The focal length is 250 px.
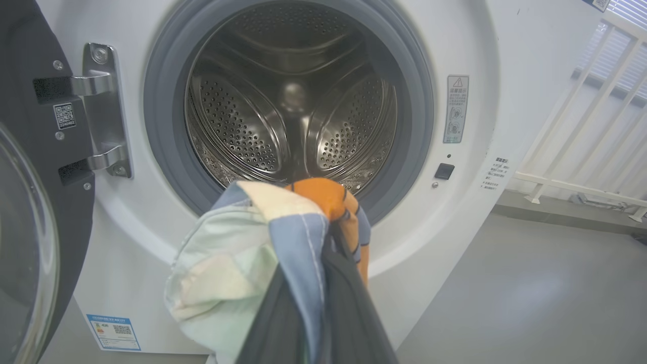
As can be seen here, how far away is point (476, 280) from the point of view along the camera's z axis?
853 millimetres

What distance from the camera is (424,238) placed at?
374 millimetres

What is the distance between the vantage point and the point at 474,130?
0.311 m

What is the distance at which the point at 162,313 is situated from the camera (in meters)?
0.378

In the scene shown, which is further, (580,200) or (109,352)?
(580,200)

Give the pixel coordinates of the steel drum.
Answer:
(288, 111)

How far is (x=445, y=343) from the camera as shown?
2.025 ft

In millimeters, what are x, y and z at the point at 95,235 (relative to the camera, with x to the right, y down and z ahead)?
(-281, 74, 299)

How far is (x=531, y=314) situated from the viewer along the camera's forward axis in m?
0.764

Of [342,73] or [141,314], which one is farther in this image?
[342,73]

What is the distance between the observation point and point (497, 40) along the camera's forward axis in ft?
0.810

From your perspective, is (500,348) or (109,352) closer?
(109,352)

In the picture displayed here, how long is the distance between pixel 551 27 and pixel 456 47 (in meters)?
0.099

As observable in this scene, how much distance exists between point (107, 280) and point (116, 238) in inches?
3.24

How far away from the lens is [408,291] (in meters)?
0.428

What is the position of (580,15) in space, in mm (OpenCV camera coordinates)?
(274, -170, 239)

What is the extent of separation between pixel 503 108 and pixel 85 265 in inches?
22.18

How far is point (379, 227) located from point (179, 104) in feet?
1.021
